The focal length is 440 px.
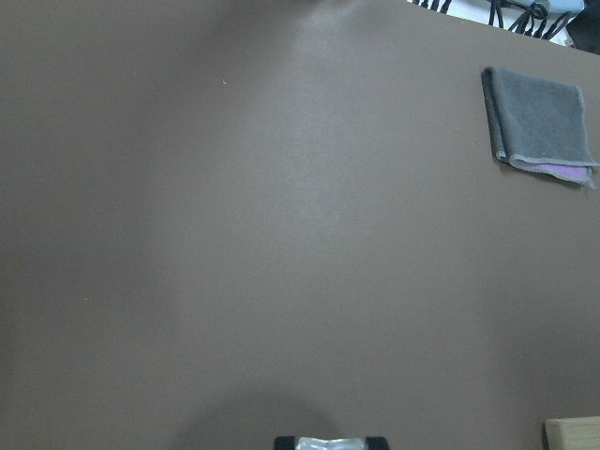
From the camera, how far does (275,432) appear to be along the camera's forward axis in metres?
0.292

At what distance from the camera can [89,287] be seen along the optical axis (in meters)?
0.290

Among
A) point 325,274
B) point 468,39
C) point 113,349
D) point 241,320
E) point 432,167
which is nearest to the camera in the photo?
point 113,349

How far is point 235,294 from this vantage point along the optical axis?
12.46 inches

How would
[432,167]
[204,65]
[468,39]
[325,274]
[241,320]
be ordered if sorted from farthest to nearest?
[468,39], [432,167], [204,65], [325,274], [241,320]

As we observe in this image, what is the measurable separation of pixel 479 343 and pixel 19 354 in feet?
1.099

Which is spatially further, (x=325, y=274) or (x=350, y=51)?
(x=350, y=51)

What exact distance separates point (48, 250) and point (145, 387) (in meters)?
0.112

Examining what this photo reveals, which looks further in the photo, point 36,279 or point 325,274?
point 325,274

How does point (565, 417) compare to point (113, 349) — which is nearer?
point (113, 349)

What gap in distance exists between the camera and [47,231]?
0.968ft

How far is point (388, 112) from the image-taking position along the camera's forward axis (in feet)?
1.384

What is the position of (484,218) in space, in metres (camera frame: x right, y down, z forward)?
(0.173, -0.008, 0.410)

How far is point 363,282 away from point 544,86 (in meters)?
0.334

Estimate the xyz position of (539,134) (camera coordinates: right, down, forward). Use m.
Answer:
(0.252, -0.098, 0.460)

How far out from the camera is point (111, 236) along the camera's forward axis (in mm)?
306

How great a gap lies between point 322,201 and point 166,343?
16.4 cm

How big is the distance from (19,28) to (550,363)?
20.38 inches

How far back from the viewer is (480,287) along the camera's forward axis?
38.1cm

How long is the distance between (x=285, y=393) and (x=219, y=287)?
0.286 ft

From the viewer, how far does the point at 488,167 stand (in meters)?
0.436

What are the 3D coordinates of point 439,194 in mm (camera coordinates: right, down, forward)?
(128, -31, 404)

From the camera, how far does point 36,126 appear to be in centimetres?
31.8
